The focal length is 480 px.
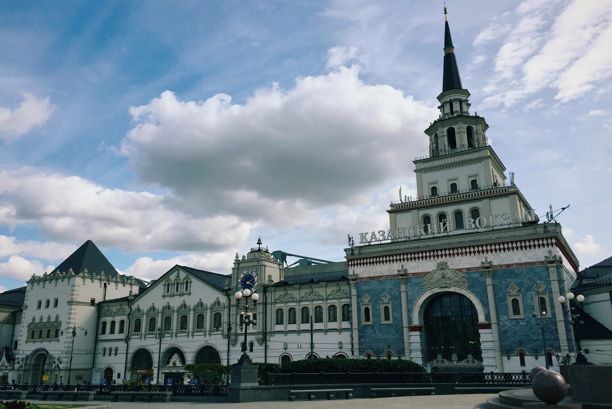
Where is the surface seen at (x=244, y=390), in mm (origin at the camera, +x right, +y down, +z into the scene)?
(-2827, 8492, 21750)

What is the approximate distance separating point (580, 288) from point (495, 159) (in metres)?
14.5

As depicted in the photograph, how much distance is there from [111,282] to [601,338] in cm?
5702

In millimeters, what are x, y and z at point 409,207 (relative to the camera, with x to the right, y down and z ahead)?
(10447, 320, 48156)

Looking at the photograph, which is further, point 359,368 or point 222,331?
point 222,331

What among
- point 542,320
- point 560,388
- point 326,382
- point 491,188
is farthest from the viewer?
point 491,188

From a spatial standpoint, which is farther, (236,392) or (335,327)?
(335,327)

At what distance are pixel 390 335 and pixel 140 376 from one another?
30.9 m

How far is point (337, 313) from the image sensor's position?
47219 millimetres

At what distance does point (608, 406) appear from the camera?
11688mm

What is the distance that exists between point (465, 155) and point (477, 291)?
14.2 metres

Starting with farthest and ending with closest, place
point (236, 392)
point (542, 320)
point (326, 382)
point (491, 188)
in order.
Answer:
point (491, 188) > point (542, 320) > point (326, 382) > point (236, 392)

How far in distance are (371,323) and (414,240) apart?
861 cm

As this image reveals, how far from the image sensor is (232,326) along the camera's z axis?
5125 centimetres

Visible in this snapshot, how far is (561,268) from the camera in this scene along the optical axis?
3822 centimetres

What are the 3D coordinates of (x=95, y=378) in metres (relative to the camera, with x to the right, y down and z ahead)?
(-24.89, 20.48, 56.22)

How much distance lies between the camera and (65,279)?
61.5 m

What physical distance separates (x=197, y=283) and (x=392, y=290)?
23.5 m

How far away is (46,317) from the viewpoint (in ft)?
202

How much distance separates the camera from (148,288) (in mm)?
58500

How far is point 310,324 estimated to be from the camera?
4609 cm

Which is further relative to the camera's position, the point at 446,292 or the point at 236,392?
the point at 446,292

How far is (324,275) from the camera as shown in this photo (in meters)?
61.4
